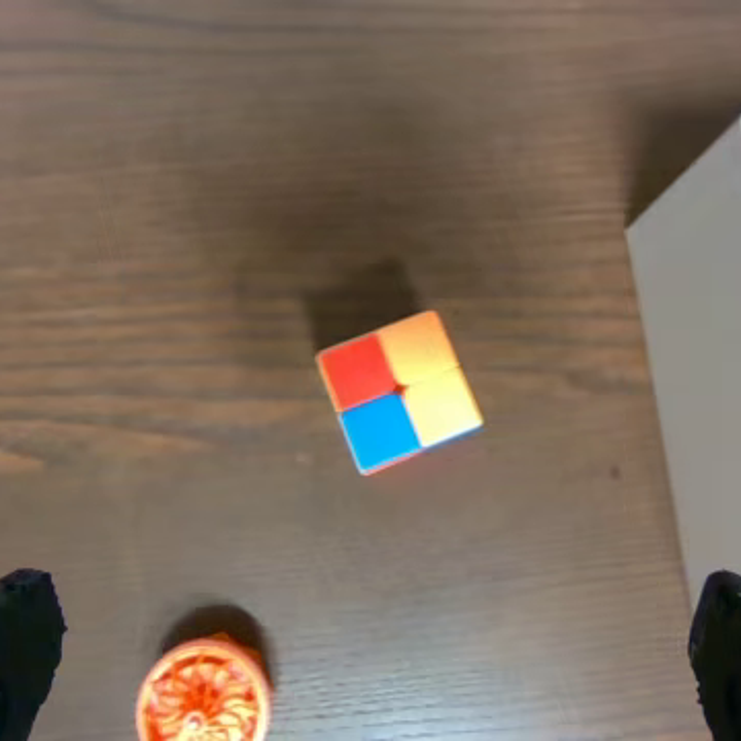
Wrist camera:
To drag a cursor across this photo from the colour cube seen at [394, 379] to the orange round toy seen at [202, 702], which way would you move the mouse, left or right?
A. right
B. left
B
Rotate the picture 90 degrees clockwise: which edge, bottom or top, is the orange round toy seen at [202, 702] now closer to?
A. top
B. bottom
A
